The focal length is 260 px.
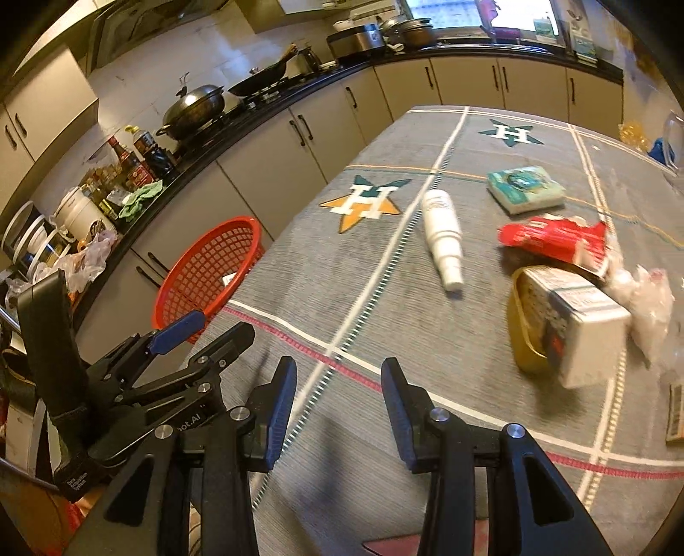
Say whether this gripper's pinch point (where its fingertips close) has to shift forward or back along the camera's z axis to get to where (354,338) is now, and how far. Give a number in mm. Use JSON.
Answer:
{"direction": "forward", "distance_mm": 58}

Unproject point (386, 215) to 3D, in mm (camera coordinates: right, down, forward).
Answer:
(49, -80, 251)

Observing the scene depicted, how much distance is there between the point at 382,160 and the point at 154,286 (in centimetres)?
74.2

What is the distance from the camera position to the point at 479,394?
0.439 ft

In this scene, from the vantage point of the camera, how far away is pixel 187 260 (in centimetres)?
38.8

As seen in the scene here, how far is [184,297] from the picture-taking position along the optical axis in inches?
15.10

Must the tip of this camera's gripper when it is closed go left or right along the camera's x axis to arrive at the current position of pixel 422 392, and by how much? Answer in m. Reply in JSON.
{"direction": "right", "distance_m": 0.031}

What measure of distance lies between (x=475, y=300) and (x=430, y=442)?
13.0 cm

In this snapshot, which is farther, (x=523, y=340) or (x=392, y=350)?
(x=392, y=350)

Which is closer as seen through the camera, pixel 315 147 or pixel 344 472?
pixel 344 472

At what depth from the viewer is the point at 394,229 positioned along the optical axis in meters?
0.23

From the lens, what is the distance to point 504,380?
0.13 m

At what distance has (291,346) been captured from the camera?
0.659 ft

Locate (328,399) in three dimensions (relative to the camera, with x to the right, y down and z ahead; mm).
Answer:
(-6, 70, 167)

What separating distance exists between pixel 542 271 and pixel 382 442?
0.468 feet

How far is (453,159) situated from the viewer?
275 millimetres

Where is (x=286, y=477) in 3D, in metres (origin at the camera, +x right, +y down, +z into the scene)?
(-0.034, 0.120, 0.141)

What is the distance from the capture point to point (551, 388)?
0.11m

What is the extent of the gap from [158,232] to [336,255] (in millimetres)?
685

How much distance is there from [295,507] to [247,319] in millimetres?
168

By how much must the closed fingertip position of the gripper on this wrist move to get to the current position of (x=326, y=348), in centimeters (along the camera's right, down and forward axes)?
(-0.9, 0.3, 6.1)

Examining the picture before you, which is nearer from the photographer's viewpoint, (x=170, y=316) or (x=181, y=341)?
(x=181, y=341)

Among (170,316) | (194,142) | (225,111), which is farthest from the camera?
(225,111)

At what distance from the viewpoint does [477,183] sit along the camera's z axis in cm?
23.6

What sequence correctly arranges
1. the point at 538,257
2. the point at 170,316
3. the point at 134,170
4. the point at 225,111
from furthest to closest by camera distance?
the point at 225,111 > the point at 134,170 > the point at 170,316 > the point at 538,257

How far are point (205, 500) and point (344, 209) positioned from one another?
28.3 cm

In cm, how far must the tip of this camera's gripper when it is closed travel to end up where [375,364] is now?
5.0
